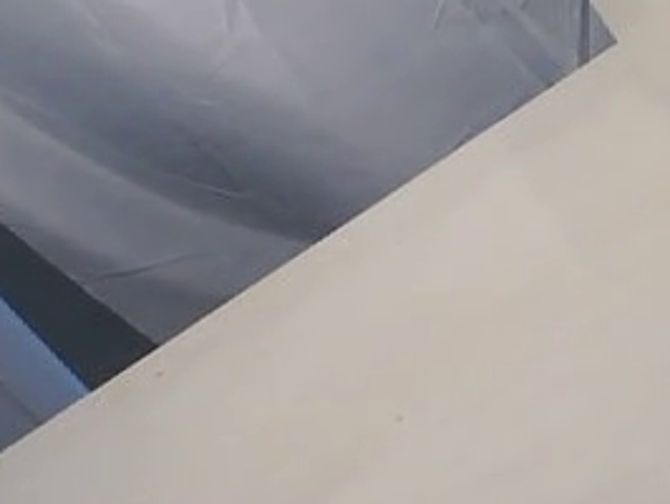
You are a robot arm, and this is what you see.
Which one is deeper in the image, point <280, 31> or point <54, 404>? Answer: point <54, 404>
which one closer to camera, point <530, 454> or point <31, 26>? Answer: point <530, 454>
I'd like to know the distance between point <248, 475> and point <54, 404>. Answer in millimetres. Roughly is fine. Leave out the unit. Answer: 616
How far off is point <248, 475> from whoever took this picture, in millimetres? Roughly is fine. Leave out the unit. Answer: 553
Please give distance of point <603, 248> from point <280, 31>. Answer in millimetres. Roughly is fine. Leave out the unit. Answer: 370
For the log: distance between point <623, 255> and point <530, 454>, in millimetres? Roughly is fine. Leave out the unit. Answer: 109
